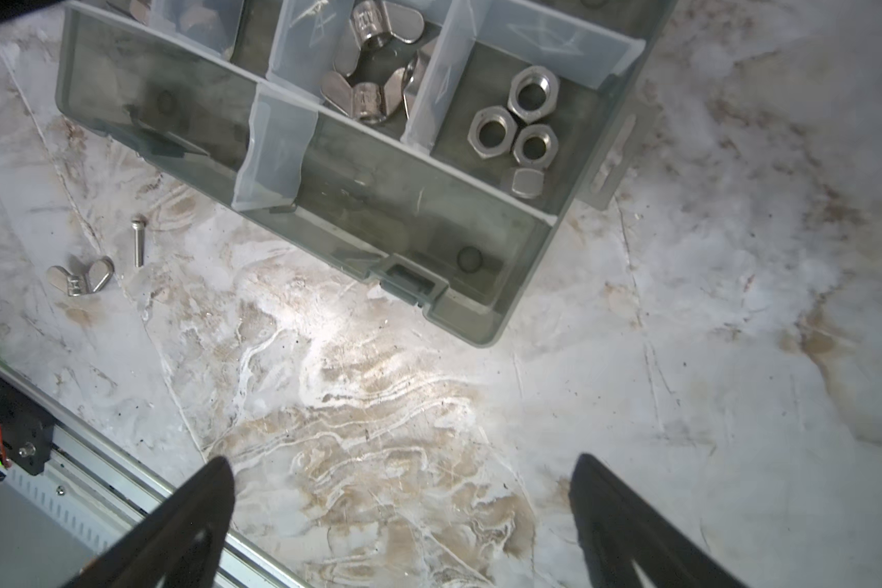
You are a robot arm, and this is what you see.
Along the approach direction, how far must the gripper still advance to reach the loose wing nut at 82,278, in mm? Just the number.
199
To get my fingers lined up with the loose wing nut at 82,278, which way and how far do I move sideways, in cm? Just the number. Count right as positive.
-26.4
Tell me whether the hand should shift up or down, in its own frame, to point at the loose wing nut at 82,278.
down
